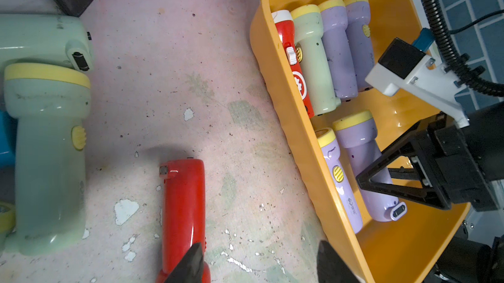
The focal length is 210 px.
lateral/vertical alignment correction for the shallow yellow plastic tray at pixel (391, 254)
Reply in plain English. Translate 16.8 cm to the right and 16.8 cm down.
my fingertips and the red flashlight at pixel (182, 173): how far apart? Reply in plain English. 10.7 cm in a straight line.
20 cm forward along the gripper axis — would that still leave it short of the shallow yellow plastic tray? True or false? false
